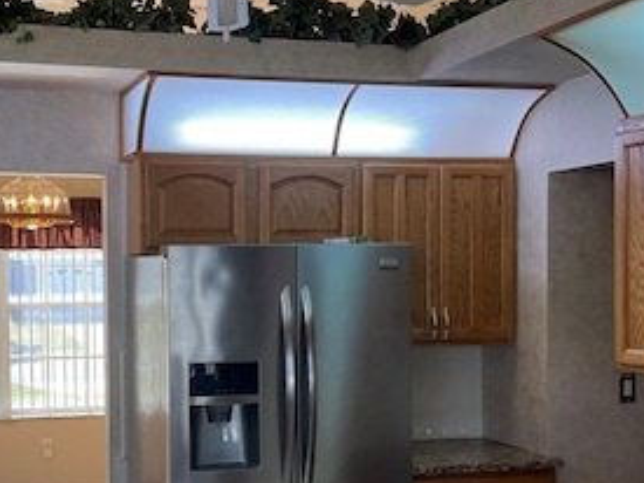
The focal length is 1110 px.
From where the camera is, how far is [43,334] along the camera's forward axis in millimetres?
8219

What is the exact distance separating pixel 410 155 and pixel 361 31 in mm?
695

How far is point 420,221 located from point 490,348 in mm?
750

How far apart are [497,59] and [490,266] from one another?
42.9 inches

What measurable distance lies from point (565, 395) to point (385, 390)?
3.11 feet

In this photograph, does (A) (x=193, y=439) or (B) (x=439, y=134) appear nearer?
(A) (x=193, y=439)

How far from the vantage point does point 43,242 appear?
8.05 metres

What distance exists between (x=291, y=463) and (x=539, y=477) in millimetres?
1171

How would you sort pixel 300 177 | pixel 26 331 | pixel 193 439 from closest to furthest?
pixel 193 439, pixel 300 177, pixel 26 331

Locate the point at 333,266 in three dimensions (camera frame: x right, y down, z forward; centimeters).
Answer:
(4, 9, 417)

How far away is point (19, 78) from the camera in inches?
171

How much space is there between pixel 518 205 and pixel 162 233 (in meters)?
1.60

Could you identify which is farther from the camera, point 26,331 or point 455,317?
point 26,331

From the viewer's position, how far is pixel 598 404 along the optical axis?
4.83 metres

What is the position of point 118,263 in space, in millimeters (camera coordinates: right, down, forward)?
(-875, 96, 4731)

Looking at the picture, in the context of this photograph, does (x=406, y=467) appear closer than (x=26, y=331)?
Yes

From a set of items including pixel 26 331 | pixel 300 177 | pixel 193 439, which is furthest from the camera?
pixel 26 331

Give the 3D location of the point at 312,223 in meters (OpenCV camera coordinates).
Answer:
(-0.04, -0.07, 4.75)

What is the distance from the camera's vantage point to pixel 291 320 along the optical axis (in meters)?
4.09

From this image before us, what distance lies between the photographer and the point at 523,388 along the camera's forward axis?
4948 millimetres

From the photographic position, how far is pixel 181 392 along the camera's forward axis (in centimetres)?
397

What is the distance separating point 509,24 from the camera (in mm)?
3821

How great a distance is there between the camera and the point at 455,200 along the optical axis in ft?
16.3
